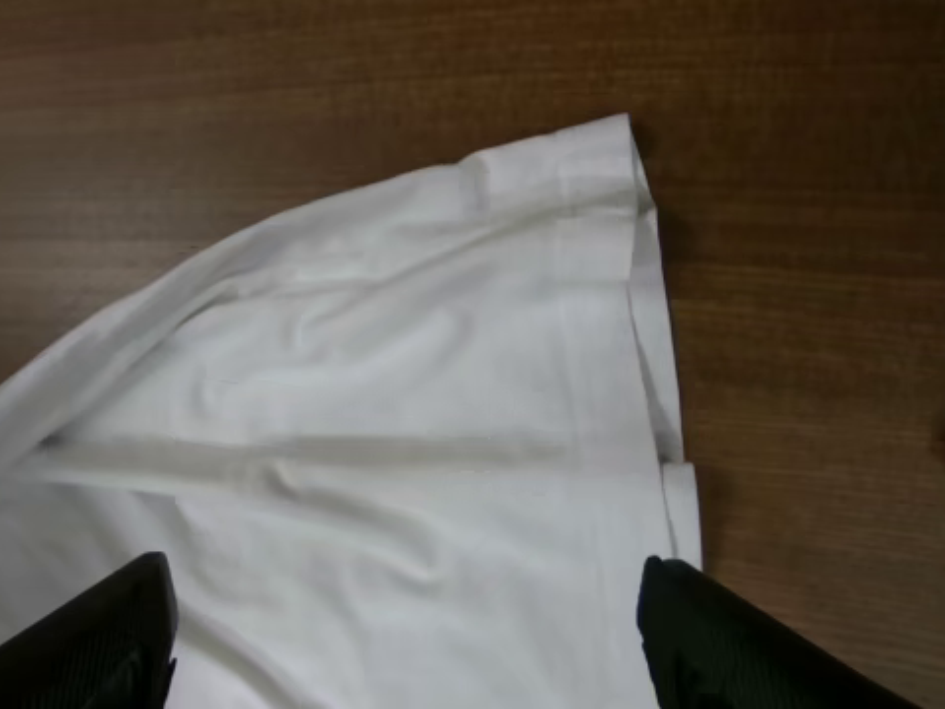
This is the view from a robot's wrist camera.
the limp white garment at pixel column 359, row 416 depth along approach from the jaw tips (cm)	14.6
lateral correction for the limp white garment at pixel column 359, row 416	left
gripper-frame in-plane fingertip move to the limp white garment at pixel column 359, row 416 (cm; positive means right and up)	[-2.5, -5.6]
